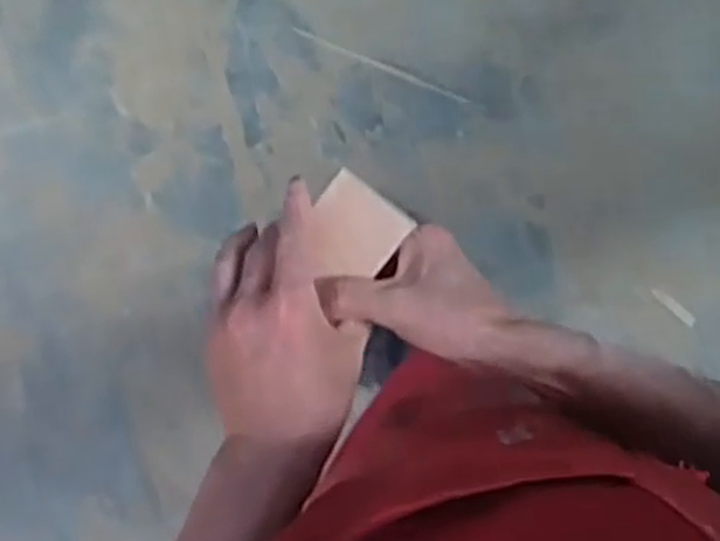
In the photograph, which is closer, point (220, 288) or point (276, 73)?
point (220, 288)

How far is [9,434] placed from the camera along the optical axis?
1.493 m

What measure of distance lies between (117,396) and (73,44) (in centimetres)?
57.5

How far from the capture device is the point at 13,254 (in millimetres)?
1476

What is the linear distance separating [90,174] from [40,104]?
0.455ft

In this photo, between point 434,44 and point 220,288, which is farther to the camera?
point 434,44

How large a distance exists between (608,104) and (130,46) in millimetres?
791

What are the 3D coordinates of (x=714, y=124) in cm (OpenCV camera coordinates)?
(58.6, -24.1, 148.4)

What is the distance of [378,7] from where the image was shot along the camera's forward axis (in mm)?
1470

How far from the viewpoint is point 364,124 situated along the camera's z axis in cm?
149.1

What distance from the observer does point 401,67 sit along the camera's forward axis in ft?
4.842

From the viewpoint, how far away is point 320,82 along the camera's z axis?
148.1 cm

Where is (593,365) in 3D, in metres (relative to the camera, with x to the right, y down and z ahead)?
(0.132, 0.053, 0.517)

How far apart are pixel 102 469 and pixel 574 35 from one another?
104.3 centimetres

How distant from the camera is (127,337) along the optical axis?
1487mm

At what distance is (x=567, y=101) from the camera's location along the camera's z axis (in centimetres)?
148.4

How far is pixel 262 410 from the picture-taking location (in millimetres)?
493

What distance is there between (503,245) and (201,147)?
0.519 meters

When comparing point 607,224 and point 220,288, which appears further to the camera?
point 607,224

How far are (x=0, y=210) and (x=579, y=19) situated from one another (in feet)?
3.247

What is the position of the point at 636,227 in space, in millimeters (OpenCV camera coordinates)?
(457, -72, 1495)
